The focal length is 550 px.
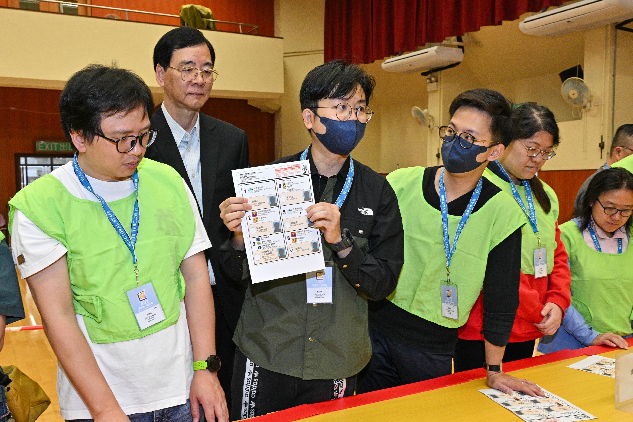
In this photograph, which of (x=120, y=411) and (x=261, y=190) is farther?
(x=261, y=190)

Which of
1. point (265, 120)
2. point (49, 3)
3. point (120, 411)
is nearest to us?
point (120, 411)

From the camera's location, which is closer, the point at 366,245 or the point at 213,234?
the point at 366,245

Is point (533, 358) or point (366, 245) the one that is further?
point (533, 358)

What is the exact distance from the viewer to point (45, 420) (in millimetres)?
3466

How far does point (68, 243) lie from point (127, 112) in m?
0.36

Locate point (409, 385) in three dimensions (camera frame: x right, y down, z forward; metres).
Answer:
(0.30, 0.56, 1.79)

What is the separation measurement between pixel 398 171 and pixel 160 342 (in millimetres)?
1158

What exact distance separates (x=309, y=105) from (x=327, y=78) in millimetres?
99

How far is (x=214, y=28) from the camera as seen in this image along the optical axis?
9.19 meters

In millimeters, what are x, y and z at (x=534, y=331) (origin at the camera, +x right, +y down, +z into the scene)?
(899, 499, 2309)

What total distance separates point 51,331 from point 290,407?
73cm

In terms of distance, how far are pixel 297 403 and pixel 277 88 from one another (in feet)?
27.9

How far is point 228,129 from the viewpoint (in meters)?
2.42

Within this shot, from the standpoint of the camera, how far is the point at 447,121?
28.2 ft

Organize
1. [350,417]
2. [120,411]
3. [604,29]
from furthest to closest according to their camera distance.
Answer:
[604,29], [350,417], [120,411]

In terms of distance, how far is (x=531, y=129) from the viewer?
232 centimetres

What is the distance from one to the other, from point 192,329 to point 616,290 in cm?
184

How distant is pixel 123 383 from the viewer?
4.63 feet

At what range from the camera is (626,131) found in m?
3.93

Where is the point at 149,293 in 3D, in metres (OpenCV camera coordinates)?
(-0.44, 0.22, 1.43)

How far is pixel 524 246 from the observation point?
227 centimetres

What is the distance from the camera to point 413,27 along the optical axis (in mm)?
8033
